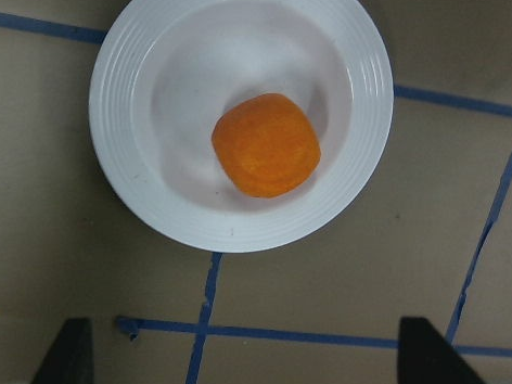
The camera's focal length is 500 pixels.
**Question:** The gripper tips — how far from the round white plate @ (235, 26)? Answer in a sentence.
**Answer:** The gap from the gripper tips to the round white plate @ (235, 26) is around 25.0 centimeters.

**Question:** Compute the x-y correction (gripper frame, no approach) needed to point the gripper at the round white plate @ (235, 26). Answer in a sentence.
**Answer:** In the end effector's frame, pointing the fingers straight at the round white plate @ (235, 26) calls for a shift of 1.1 centimeters to the right and 12.3 centimeters up.

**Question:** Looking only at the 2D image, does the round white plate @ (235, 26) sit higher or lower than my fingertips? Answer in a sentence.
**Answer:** In the 2D image, the round white plate @ (235, 26) appears higher than the fingertips.

